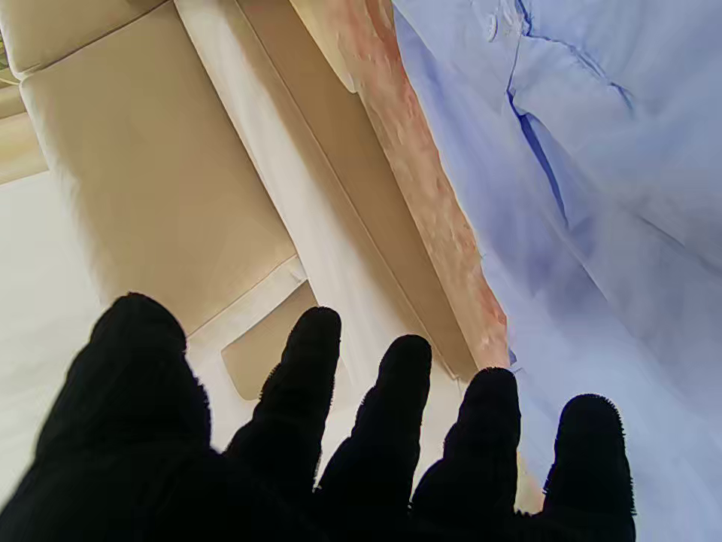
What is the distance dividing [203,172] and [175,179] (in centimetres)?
3.2

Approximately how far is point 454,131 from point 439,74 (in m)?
0.037

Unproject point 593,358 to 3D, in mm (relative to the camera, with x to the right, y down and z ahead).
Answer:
(123, 47, 228)

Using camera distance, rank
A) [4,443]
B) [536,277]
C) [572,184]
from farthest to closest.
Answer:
[4,443]
[536,277]
[572,184]

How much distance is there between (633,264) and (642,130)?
0.056m

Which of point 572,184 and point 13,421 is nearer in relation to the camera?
point 572,184

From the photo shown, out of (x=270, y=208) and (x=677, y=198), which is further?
(x=270, y=208)

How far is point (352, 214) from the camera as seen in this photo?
45.7cm

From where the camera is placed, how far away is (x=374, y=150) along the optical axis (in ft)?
1.612

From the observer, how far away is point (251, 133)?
1.548 ft

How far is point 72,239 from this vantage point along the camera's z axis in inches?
16.65

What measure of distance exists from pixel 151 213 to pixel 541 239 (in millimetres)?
392

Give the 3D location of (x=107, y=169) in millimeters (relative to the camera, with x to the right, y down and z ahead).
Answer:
(-285, -114, 439)

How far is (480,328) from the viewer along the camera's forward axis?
38.5 cm

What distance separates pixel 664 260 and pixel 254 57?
0.469 m

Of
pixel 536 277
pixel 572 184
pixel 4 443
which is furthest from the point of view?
pixel 4 443

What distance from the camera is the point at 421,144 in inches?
15.01

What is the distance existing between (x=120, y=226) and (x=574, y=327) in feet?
1.424

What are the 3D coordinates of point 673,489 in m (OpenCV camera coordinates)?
(0.149, 0.105, 0.205)

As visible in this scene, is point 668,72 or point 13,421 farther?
point 13,421

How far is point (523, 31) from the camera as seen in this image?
7.47 inches

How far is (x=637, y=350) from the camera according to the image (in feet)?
0.647

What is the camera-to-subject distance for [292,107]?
0.478 meters
